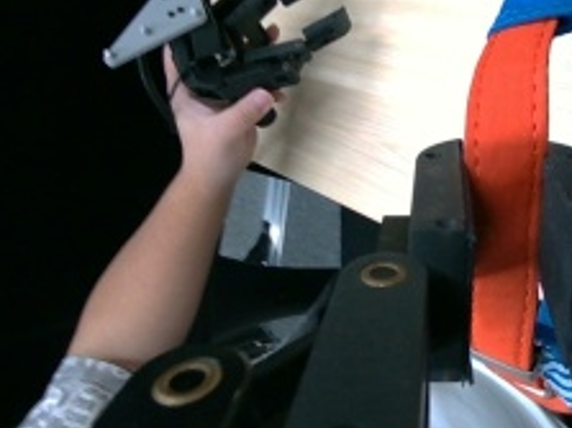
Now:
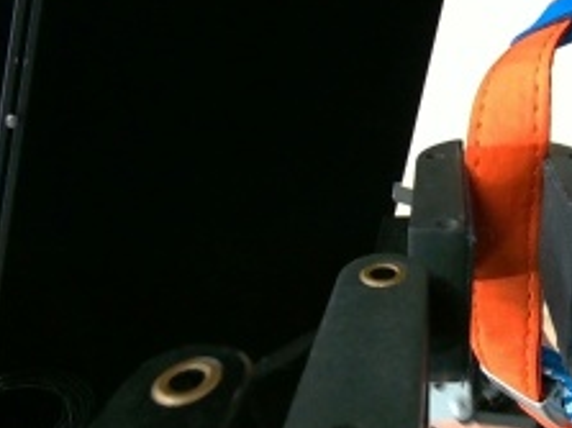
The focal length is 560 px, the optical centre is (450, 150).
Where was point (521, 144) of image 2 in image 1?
moved
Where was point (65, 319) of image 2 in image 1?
out of view
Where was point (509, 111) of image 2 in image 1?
moved
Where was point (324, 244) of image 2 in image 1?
[158, 168]
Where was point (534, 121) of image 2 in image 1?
moved
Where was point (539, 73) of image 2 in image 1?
moved
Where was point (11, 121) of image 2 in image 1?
out of view
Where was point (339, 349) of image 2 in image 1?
on the gripper
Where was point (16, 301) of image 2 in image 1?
out of view
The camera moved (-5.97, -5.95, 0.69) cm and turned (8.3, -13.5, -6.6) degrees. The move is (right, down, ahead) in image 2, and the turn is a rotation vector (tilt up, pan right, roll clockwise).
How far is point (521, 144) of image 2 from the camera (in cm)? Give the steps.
In image 1: it moved, so can't triangulate
Depth by eye ≈ 10.5 cm
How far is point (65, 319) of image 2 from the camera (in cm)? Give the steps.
In image 1: out of view, so can't triangulate
Depth by eye ≈ 113.4 cm
